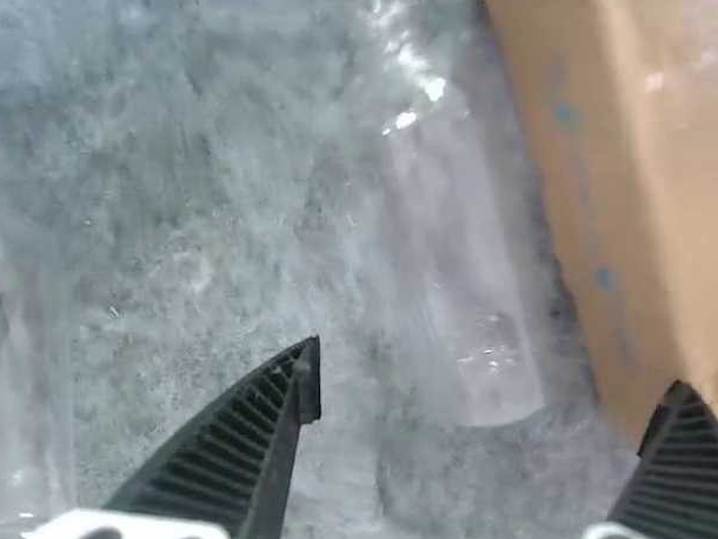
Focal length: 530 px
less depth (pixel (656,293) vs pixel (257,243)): Pixel (656,293)
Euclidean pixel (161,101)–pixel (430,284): 10 cm
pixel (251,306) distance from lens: 16 cm
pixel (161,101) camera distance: 15 cm
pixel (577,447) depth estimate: 18 cm
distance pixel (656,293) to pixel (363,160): 9 cm
